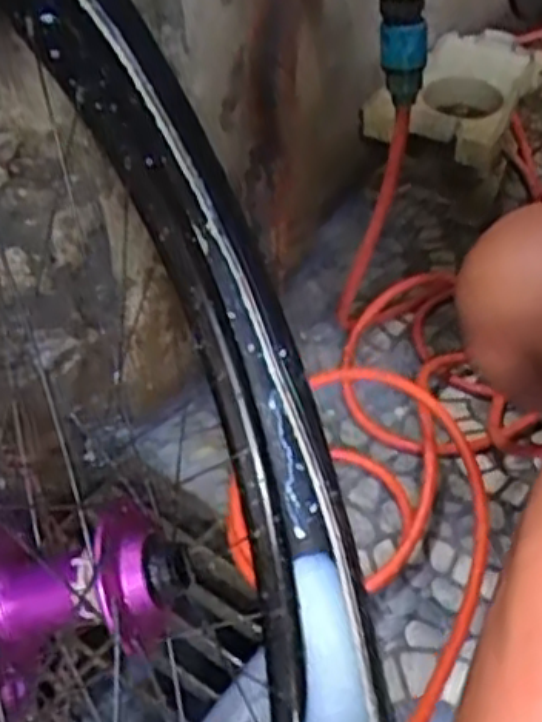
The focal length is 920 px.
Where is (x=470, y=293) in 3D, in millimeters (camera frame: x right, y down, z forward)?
(123, -42, 559)

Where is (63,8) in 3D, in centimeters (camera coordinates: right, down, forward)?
(-11.7, -19.9, 52.0)

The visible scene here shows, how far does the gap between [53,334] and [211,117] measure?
217 mm

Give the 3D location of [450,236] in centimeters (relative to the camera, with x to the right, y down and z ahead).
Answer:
(20.9, -14.5, 105.7)

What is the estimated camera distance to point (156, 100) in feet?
1.939

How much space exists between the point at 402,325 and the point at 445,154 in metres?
0.279

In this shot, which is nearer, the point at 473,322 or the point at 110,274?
the point at 473,322

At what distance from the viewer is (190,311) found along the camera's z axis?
2.142ft

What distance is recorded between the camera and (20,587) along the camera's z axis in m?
0.394

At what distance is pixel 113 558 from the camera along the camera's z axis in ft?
1.200

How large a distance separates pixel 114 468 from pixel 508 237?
42.2 centimetres

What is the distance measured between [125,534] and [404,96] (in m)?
0.418

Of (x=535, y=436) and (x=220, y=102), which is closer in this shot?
(x=220, y=102)

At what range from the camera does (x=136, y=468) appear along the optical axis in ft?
2.708

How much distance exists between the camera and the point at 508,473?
2.706 ft

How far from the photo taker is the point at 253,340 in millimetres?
720

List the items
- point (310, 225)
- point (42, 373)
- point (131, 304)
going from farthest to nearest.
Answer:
point (310, 225), point (131, 304), point (42, 373)

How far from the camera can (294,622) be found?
664 mm

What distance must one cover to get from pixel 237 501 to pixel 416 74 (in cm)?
34.2

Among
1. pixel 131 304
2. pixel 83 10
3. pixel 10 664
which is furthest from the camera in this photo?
pixel 131 304

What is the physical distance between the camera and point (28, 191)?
655mm

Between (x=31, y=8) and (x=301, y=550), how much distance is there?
0.438m
